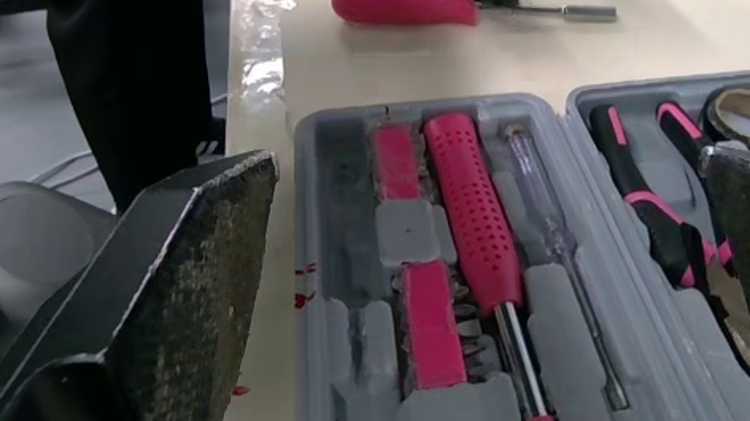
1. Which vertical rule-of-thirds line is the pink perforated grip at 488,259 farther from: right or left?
left
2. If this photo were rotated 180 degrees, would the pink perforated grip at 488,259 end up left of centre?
yes
